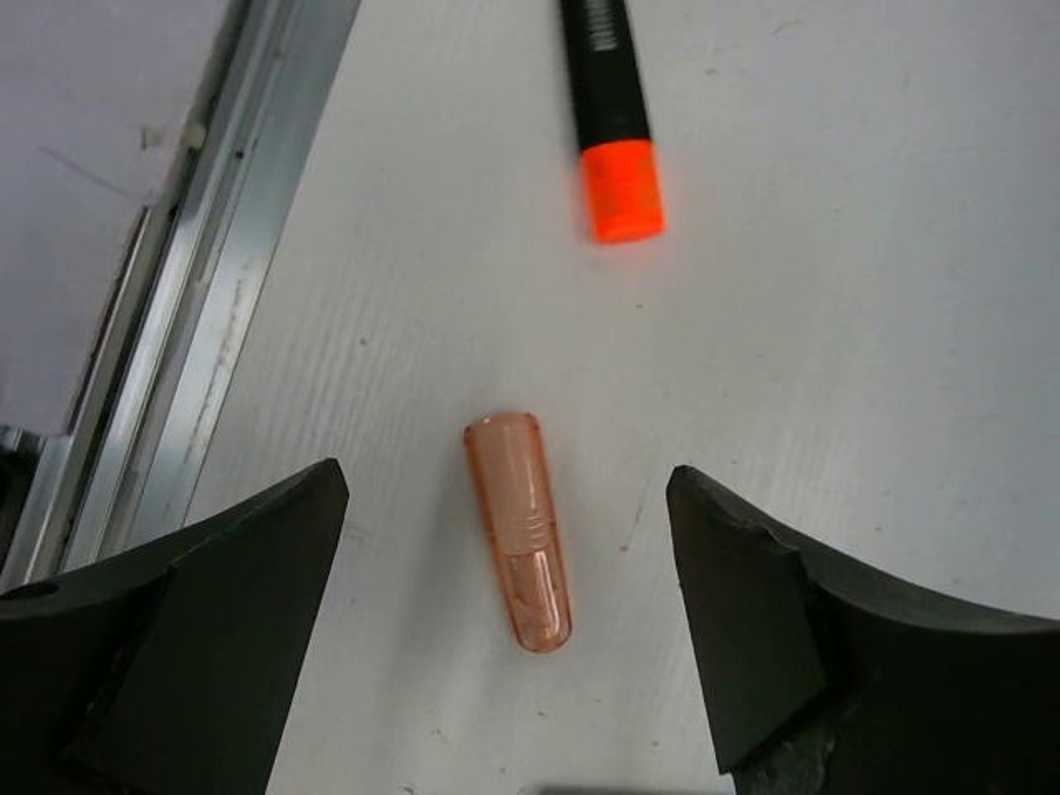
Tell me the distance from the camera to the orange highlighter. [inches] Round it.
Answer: 9 inches
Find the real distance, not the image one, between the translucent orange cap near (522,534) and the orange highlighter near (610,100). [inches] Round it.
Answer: 6 inches
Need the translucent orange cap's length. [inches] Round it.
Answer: 3 inches
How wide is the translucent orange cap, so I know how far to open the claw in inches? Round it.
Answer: 1 inch
